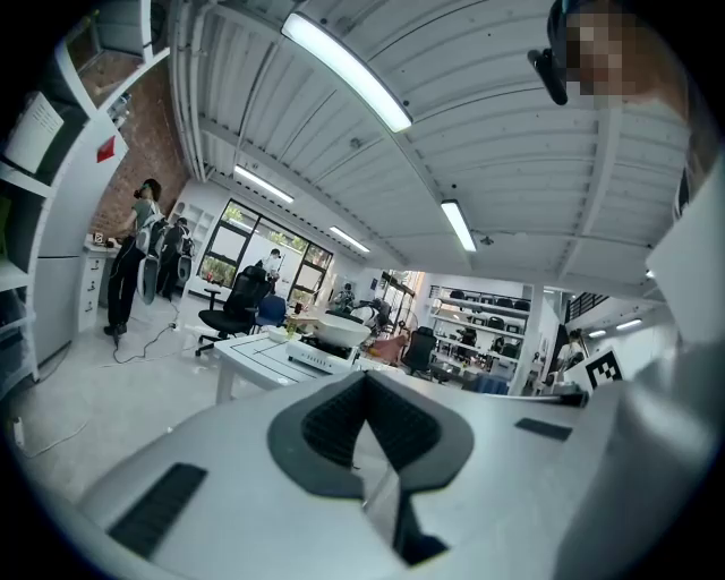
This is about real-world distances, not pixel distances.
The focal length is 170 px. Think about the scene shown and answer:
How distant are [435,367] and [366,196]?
2930 mm

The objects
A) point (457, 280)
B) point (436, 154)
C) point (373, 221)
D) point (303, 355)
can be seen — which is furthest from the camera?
point (457, 280)

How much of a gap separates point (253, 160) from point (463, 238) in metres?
3.786

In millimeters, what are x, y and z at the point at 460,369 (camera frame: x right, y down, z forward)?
(1445, 1218, 2173)

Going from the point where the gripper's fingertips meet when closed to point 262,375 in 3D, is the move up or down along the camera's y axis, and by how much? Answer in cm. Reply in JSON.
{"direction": "down", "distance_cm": 21.0}

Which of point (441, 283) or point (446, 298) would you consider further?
point (441, 283)

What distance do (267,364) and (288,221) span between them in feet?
14.632

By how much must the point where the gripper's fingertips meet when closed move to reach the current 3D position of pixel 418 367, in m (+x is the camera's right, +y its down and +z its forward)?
(1.016, 1.410, 2.749)

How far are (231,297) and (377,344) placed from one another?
2.421 m

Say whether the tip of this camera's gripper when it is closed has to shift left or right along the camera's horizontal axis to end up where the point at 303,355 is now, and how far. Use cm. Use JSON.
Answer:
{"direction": "left", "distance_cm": 22.8}

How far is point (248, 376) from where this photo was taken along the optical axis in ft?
1.457

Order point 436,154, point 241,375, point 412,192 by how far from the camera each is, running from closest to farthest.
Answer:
point 241,375 → point 436,154 → point 412,192

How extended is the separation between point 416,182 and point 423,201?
373mm

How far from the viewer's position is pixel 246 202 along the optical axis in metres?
3.505

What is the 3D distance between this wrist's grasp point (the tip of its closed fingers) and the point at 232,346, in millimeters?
641

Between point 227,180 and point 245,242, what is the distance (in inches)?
61.90

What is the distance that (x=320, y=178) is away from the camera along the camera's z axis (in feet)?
8.503

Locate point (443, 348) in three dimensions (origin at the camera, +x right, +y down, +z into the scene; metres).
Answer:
(1.848, 1.392, 3.557)

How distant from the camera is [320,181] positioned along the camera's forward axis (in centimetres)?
267.6

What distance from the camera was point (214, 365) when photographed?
4.430 feet

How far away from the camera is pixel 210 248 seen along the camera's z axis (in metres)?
3.207

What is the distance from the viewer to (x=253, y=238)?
148.02 inches

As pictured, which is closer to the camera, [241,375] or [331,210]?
[241,375]

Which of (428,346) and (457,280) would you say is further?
(457,280)

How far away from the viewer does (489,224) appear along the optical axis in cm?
217.2

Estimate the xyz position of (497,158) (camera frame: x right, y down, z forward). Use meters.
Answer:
(1.360, -1.300, 1.194)

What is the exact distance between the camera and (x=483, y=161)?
4.331 feet
